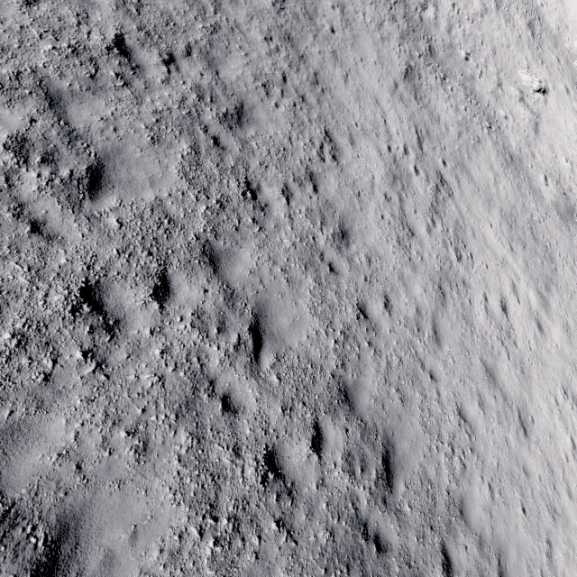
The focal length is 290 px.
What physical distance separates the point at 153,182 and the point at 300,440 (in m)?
5.80

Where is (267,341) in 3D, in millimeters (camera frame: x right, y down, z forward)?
(-429, 1068, 5844)

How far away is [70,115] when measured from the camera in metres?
5.34

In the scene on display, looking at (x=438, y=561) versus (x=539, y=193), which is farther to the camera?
(x=539, y=193)

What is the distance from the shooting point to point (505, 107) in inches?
663

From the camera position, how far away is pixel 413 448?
6.83 meters

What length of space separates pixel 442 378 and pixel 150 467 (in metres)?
7.44

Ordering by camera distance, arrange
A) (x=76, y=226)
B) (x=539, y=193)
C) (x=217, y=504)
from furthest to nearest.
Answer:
(x=539, y=193)
(x=76, y=226)
(x=217, y=504)

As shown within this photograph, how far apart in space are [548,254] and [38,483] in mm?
18185

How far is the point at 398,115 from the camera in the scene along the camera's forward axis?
474 inches

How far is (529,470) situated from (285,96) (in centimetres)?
1331

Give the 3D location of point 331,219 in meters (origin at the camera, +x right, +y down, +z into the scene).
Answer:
(1.19, -1.92, 8.04)

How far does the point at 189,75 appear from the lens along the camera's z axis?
23.4ft

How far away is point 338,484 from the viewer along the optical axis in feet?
18.4

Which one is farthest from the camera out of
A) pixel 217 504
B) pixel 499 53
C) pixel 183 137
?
pixel 499 53

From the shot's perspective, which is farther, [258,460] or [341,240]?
[341,240]

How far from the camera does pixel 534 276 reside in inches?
480

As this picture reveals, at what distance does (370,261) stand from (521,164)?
13393 mm

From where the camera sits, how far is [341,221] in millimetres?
8227

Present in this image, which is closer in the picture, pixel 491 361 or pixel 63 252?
pixel 63 252

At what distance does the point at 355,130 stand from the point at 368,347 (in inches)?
305

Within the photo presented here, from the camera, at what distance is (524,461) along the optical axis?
850 centimetres

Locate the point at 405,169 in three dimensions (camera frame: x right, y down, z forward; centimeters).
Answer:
(444, -454, 1098)
